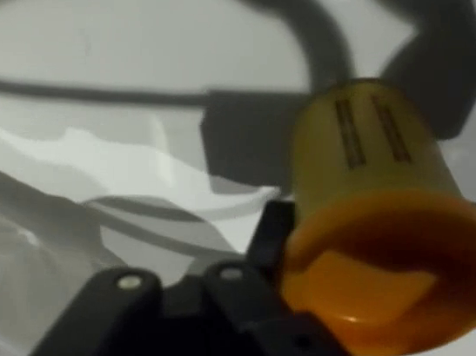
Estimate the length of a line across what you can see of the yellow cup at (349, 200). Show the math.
Actual size ≈ 7.0 cm
Edge pixels: (296, 119), (443, 344)
Size in the image = √((443 - 296)² + (344 - 119)²) = 269 px
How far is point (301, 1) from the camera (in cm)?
16.1
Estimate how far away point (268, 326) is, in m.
0.099
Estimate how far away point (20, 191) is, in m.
0.204
